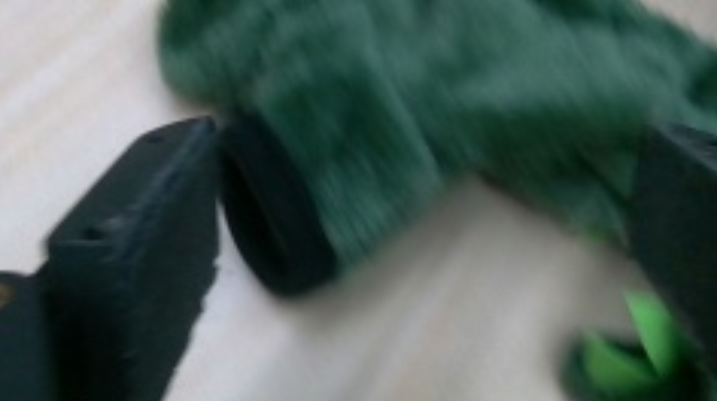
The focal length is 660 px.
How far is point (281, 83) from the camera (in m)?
0.170
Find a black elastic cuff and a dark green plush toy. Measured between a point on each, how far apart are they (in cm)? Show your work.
Black elastic cuff: pixel (271, 214), depth: about 16.0 cm
Dark green plush toy: pixel (402, 19), depth: about 18.2 cm
Difference in the image plane: about 6.0 cm
Depth difference = 18.2 - 16.0 = 2.2 cm
Total distance = sqrt(difference in the image plane^2 + depth difference^2) = sqrt(6.0^2 + 2.2^2) = 6.4 cm
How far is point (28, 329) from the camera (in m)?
0.061
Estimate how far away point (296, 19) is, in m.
0.183
